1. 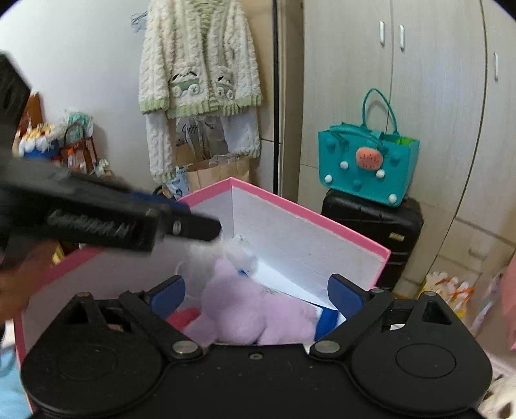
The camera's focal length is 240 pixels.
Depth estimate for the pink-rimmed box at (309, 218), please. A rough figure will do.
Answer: 23 centimetres
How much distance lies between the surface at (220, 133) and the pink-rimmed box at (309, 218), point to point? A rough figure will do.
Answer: 125 centimetres
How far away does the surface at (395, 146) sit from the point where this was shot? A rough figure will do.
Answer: 57 centimetres
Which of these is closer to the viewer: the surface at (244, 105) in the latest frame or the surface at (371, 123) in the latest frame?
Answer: the surface at (371, 123) in the latest frame
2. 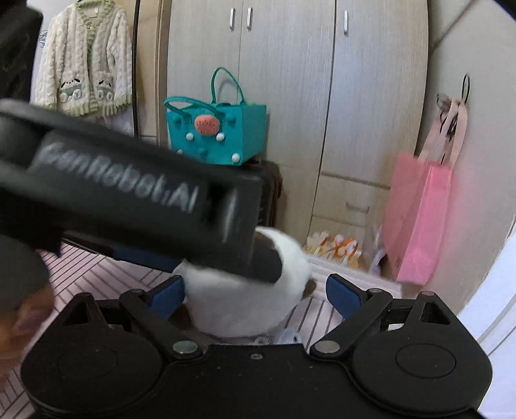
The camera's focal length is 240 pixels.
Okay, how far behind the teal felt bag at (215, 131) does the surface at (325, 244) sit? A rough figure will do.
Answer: 27 centimetres
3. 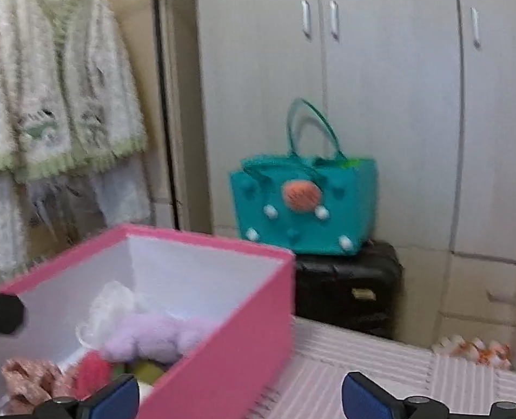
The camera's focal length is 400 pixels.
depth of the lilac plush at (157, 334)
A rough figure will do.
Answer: 29 centimetres
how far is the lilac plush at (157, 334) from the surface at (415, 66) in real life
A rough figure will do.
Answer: 89 centimetres
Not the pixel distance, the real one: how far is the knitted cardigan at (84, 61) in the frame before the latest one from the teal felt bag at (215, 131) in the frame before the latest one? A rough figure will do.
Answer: 80 centimetres
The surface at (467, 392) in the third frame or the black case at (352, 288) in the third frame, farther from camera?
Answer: the black case at (352, 288) in the third frame
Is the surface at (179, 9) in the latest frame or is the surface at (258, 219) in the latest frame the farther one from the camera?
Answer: the surface at (179, 9) in the latest frame
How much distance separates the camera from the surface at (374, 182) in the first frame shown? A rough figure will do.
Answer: 67 centimetres
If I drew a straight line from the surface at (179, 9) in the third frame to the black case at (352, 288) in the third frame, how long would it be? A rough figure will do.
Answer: 101 centimetres
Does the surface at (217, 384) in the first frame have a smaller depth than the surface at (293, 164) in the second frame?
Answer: yes
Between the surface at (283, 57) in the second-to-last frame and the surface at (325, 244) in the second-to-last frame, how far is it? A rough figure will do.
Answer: 78 centimetres
